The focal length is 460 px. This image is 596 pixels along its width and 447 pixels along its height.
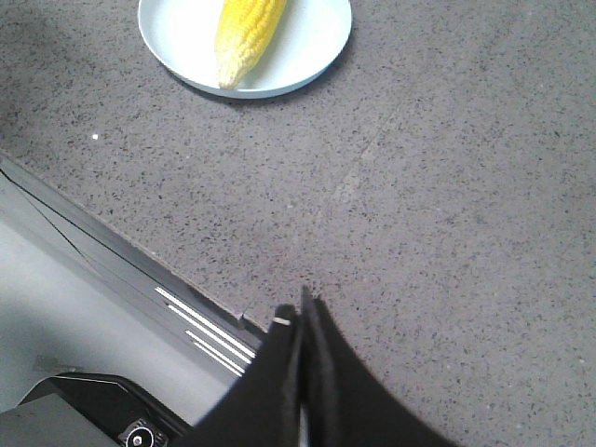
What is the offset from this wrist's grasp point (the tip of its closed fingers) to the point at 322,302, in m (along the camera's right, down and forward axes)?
(0.016, 0.028, 0.192)

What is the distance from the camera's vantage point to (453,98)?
39.8cm

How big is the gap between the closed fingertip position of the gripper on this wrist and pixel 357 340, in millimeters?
193

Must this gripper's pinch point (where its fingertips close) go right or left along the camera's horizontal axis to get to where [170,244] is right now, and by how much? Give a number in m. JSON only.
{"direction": "left", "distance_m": 0.089}

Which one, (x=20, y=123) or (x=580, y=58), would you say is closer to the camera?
(x=20, y=123)

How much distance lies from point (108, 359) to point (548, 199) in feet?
3.596

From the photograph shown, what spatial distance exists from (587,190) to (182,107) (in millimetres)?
328

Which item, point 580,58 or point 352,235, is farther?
point 580,58

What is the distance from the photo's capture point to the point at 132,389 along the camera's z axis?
1115 mm

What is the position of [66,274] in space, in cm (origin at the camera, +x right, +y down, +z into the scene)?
(-61.0, 16.4, 123.4)

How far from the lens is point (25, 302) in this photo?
1.196 metres

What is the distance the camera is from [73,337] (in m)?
1.164

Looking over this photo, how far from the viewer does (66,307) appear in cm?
119.5

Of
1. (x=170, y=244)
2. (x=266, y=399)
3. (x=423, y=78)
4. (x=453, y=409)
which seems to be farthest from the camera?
(x=423, y=78)

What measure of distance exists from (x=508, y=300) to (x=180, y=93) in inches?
11.66

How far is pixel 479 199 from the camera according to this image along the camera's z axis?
35.4 cm

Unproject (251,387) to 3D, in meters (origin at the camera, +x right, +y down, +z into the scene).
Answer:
(-0.007, 0.029, 0.077)

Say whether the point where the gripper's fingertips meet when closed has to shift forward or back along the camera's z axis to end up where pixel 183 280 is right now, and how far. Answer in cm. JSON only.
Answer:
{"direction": "forward", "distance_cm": 19.2}

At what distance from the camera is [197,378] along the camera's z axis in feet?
3.772

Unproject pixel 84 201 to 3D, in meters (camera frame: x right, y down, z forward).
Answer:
(-0.150, -0.008, 0.329)

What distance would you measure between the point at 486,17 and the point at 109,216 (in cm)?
39.1

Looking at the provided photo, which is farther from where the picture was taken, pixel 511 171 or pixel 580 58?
pixel 580 58

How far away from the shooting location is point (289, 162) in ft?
1.172

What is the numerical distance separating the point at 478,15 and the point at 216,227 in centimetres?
33.2

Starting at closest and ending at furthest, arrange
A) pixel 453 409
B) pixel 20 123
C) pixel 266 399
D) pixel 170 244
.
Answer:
pixel 266 399, pixel 453 409, pixel 170 244, pixel 20 123

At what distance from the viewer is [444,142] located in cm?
37.7

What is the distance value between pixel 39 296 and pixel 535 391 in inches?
48.38
